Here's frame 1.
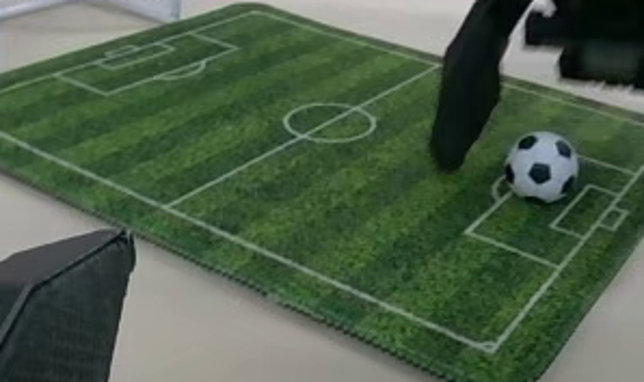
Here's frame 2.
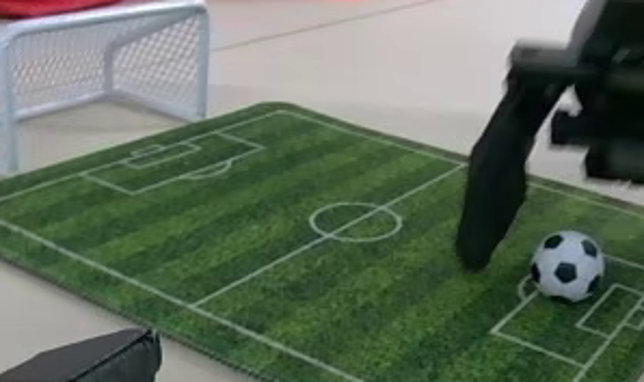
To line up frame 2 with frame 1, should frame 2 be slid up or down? up
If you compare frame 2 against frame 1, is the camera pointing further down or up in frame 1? down
